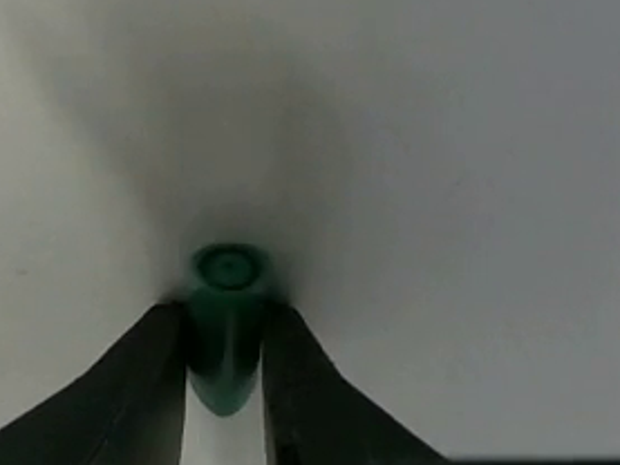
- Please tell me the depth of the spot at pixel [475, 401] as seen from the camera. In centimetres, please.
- roughly 16.5 centimetres
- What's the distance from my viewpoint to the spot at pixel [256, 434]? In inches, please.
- roughly 6.8 inches
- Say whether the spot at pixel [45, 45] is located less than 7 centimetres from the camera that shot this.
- no
